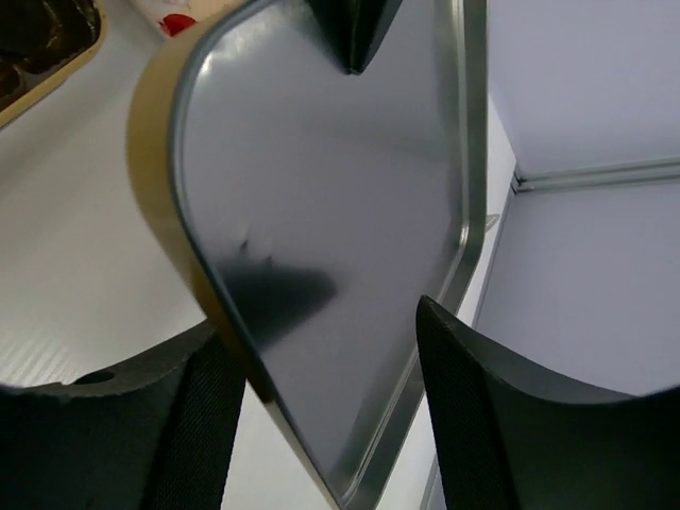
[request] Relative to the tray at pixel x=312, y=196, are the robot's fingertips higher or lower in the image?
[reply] Lower.
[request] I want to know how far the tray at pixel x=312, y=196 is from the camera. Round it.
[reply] 5 in.
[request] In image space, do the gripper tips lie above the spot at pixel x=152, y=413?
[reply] Yes.
